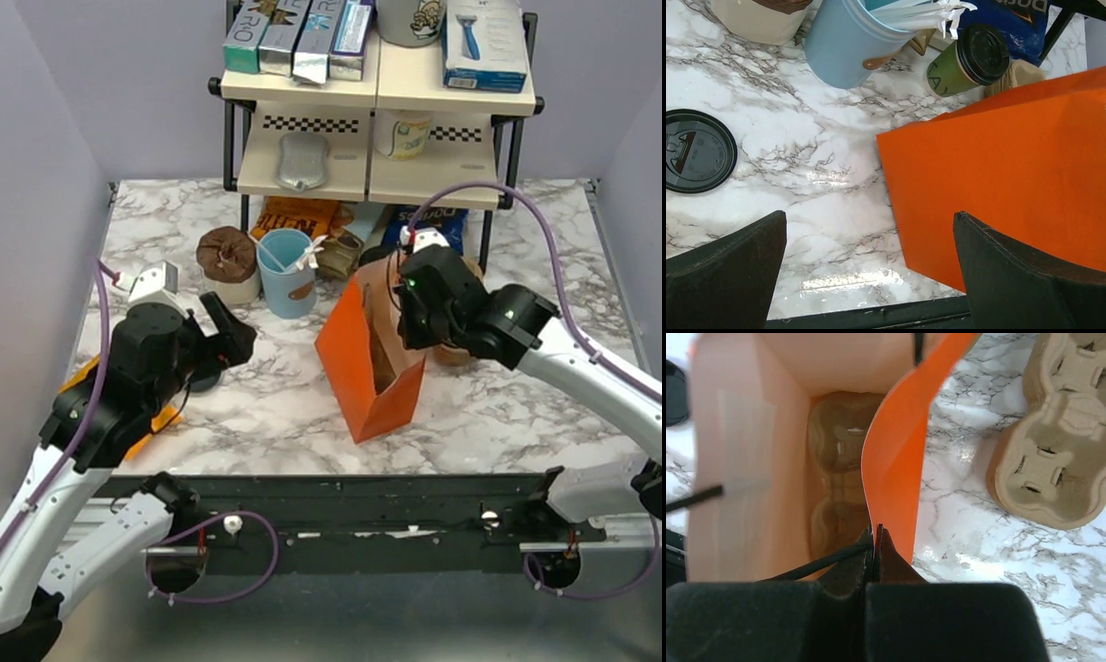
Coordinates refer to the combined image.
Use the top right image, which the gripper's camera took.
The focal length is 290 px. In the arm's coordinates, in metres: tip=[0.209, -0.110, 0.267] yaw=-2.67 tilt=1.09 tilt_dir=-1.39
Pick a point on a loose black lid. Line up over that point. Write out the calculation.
Loose black lid: at (689, 150)
Where the gripper would land: (780, 220)
Offset right in the image ~ -0.104 m
Offset up in the image ~ 0.079 m
Image right, in the arm's axes = (cos(yaw), sin(yaw)) = (cos(-2.67), sin(-2.67)) = (-0.891, -0.454)
Image up, in the arm's axes = (-sin(yaw), cos(yaw)) = (0.454, -0.891)
Move = offset right * image right + offset up * image up = -0.104 * (-0.891, -0.454) + 0.079 * (0.454, -0.891) = (0.129, -0.023) m
Goal = tip + move = (0.209, -0.110) + (0.129, -0.023) = (0.338, -0.133) m
Length of the move = sqrt(0.129**2 + (-0.023)**2) = 0.131 m
Lined up to begin with (within 0.02 m)? 0.131 >= 0.02, so no
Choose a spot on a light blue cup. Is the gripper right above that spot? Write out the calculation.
Light blue cup: at (854, 37)
Where the gripper would land: (780, 220)
Offset right in the image ~ 0.047 m
Offset up in the image ~ 0.198 m
Image right, in the arm's axes = (cos(yaw), sin(yaw)) = (cos(-2.67), sin(-2.67)) = (-0.891, -0.454)
Image up, in the arm's axes = (-sin(yaw), cos(yaw)) = (0.454, -0.891)
Move = offset right * image right + offset up * image up = 0.047 * (-0.891, -0.454) + 0.198 * (0.454, -0.891) = (0.048, -0.198) m
Goal = tip + move = (0.209, -0.110) + (0.048, -0.198) = (0.257, -0.308) m
Length of the move = sqrt(0.048**2 + (-0.198)**2) = 0.204 m
Lined up (within 0.02 m)? 0.204 >= 0.02, so no
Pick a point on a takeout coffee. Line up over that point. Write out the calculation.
Takeout coffee: at (969, 63)
Where the gripper would land: (780, 220)
Offset right in the image ~ 0.220 m
Offset up in the image ~ 0.215 m
Image right, in the arm's axes = (cos(yaw), sin(yaw)) = (cos(-2.67), sin(-2.67)) = (-0.891, -0.454)
Image up, in the arm's axes = (-sin(yaw), cos(yaw)) = (0.454, -0.891)
Move = offset right * image right + offset up * image up = 0.220 * (-0.891, -0.454) + 0.215 * (0.454, -0.891) = (-0.098, -0.291) m
Goal = tip + move = (0.209, -0.110) + (-0.098, -0.291) = (0.111, -0.401) m
Length of the move = sqrt((-0.098)**2 + (-0.291)**2) = 0.307 m
Lined up to begin with (within 0.02 m)? 0.307 >= 0.02, so no
